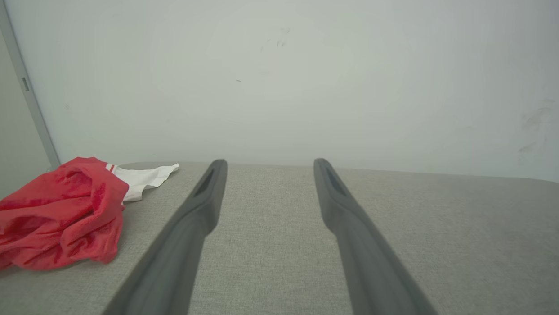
### Which is at less depth: the surface at <487, 135> or the surface at <300, 184>?
The surface at <300, 184> is in front.

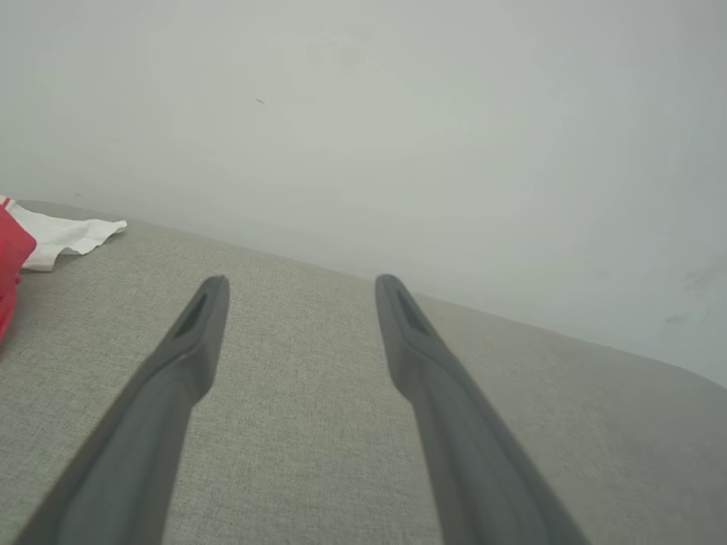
### Which is at less depth: the surface at <681, 23> or the surface at <82, 422>?
The surface at <82, 422> is in front.

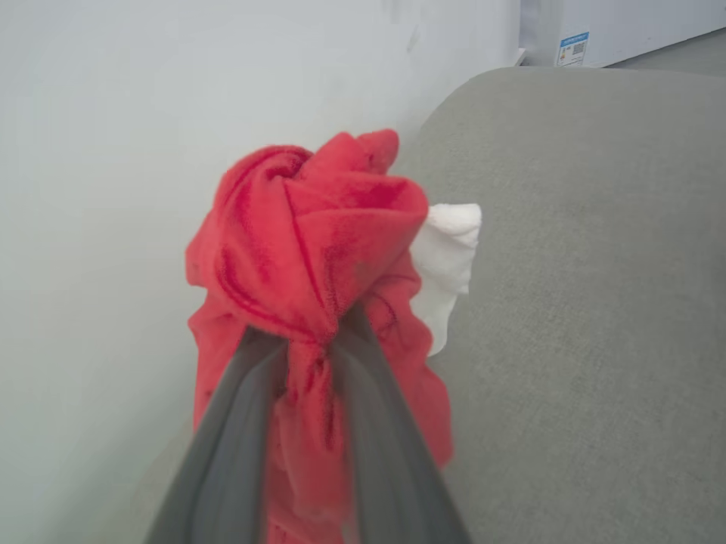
### Which is at less depth: the surface at <184, 163> or the surface at <612, 424>?
The surface at <612, 424> is in front.

